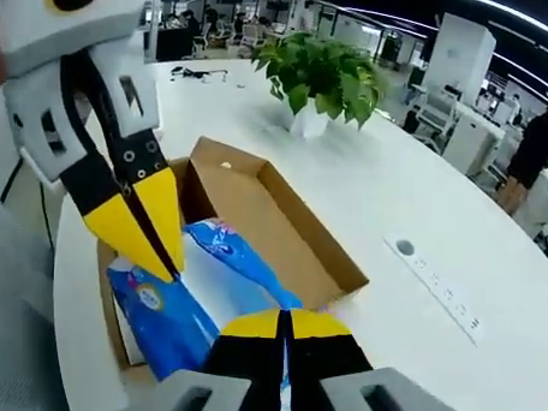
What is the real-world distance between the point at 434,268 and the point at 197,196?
440mm

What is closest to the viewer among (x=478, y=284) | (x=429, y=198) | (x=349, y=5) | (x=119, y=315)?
(x=119, y=315)

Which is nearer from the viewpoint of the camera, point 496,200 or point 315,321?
point 315,321

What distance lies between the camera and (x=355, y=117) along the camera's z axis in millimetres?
600

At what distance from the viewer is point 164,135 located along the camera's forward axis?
615mm

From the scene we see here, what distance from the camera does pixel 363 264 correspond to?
0.393 meters

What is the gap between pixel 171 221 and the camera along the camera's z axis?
0.355 ft

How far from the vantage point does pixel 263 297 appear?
125 mm

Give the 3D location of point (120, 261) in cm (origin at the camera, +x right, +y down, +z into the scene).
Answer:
(-7.5, 2.7, 10.5)

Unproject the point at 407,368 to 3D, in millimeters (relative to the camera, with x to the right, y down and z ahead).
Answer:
(179, 226, 258)

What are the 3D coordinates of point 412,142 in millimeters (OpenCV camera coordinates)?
(553, -251, 882)

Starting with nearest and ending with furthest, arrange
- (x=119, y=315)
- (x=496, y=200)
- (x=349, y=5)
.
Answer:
1. (x=119, y=315)
2. (x=496, y=200)
3. (x=349, y=5)

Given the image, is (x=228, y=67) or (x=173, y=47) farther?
(x=173, y=47)

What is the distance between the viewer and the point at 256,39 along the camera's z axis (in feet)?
15.280

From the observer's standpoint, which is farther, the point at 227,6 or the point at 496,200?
the point at 227,6

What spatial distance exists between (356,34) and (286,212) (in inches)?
242.48

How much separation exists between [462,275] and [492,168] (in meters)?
2.695

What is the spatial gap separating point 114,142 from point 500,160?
3173mm

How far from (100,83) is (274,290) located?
140mm

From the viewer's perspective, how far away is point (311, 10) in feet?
15.385

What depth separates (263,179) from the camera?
19.05 inches

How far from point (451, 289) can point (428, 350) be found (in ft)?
0.485

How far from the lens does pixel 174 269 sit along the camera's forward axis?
0.365ft
